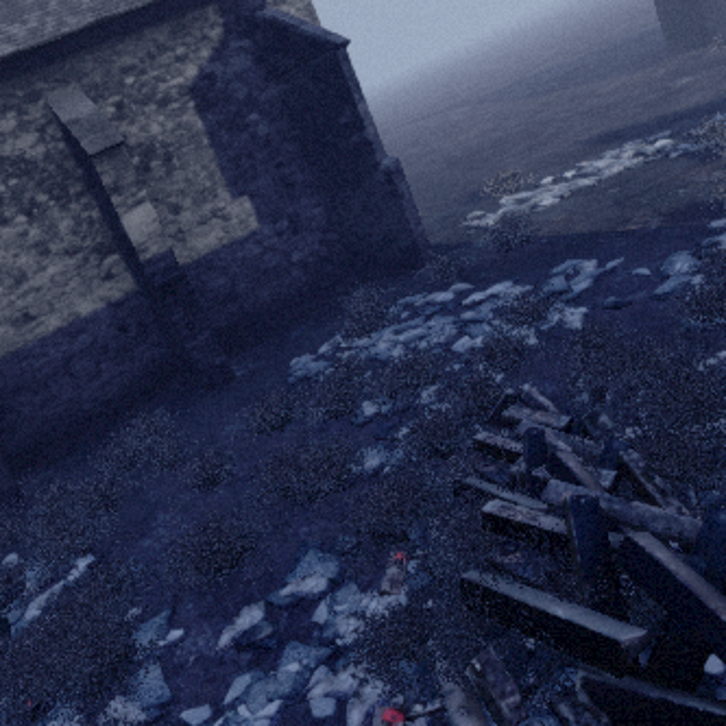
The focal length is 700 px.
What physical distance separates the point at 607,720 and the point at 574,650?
1.33ft

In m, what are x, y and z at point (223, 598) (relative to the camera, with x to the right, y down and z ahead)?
(-1.41, 2.30, 6.87)

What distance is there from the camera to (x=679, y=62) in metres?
25.9

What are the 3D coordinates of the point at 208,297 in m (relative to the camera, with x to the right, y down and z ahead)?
(-3.21, -1.35, 13.84)

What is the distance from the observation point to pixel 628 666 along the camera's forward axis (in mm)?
4355

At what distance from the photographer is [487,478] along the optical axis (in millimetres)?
6738

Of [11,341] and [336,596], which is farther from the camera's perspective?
[11,341]

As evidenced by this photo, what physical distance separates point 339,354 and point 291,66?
6.13 m

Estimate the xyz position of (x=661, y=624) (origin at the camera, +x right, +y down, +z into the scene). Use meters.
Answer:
(1.89, 1.69, 4.99)

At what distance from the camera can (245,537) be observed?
768cm

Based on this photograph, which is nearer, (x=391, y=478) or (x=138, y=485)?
(x=391, y=478)

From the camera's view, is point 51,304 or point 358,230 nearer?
point 51,304

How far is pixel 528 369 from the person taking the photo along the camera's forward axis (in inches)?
356

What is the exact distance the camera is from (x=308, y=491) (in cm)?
803

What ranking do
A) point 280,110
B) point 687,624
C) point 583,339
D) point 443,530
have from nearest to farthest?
point 687,624
point 443,530
point 583,339
point 280,110

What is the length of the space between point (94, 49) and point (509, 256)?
8.62 m

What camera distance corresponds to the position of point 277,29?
43.6ft

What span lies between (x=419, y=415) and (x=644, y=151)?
35.8 ft

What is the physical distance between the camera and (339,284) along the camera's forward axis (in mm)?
15377

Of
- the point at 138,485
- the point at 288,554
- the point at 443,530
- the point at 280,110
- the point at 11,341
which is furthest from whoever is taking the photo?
the point at 280,110

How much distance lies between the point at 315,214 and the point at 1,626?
1002cm

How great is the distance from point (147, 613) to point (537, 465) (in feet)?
13.9

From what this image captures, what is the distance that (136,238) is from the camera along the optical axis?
39.0 feet
